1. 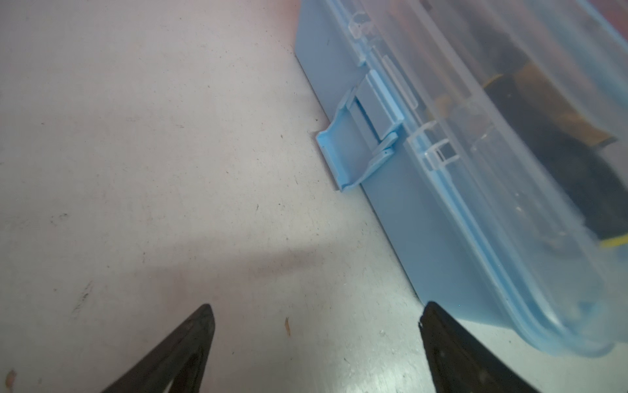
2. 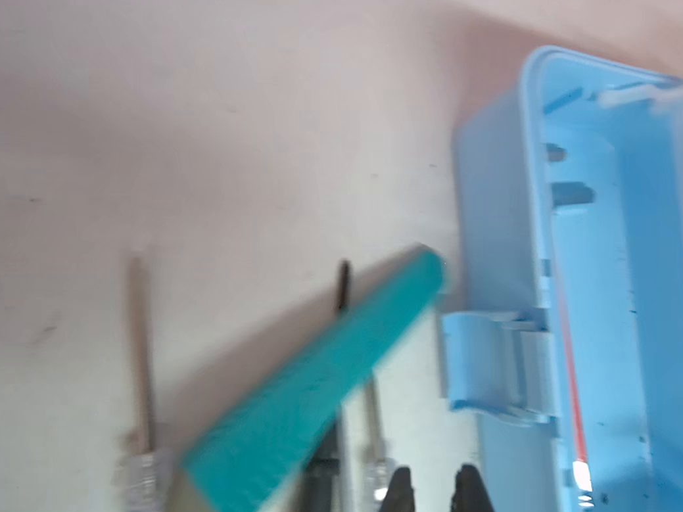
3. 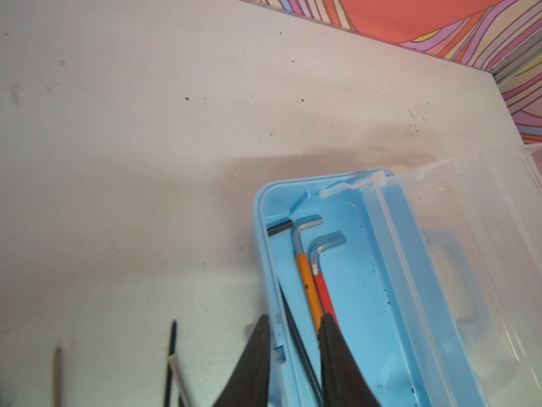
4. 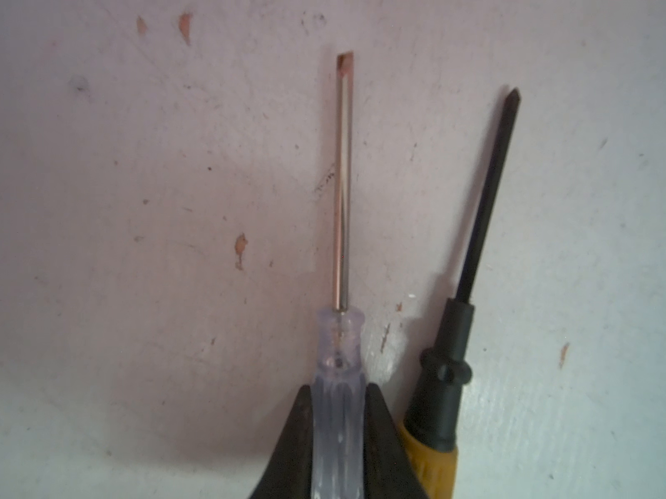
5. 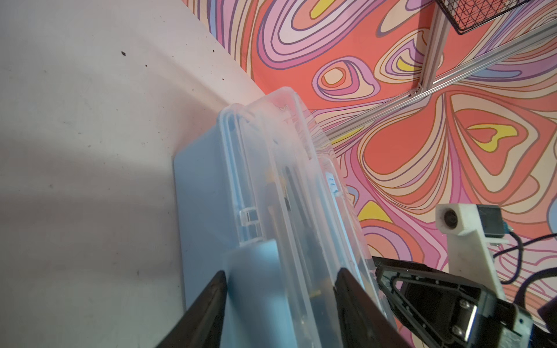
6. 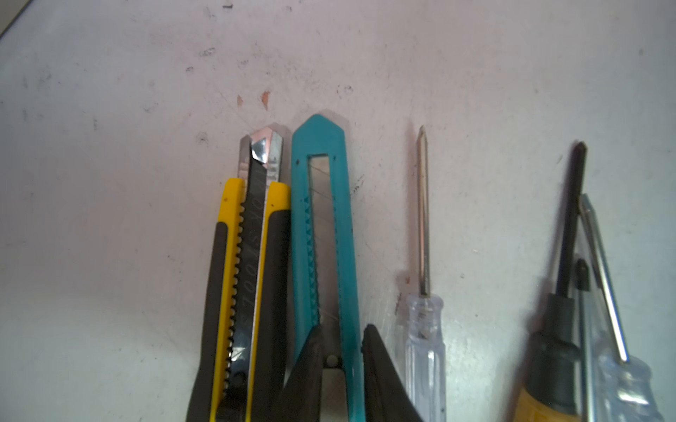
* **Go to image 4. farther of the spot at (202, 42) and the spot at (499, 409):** The spot at (499, 409)
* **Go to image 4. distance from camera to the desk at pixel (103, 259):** 8.7 centimetres
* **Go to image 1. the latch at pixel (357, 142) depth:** 15.2 centimetres
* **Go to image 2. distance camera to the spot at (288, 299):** 21.1 centimetres
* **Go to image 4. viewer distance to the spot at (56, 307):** 8.8 centimetres
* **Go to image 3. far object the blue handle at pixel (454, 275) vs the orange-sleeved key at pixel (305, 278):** The blue handle
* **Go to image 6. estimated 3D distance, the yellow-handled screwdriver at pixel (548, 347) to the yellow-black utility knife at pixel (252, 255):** 13.2 centimetres
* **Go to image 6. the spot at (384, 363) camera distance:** 7.4 centimetres
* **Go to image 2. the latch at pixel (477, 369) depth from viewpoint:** 21.7 centimetres
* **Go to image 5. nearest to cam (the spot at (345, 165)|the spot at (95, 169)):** The spot at (95, 169)
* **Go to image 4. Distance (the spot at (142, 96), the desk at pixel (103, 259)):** 4.8 centimetres
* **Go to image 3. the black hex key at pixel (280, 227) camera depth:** 24.3 centimetres
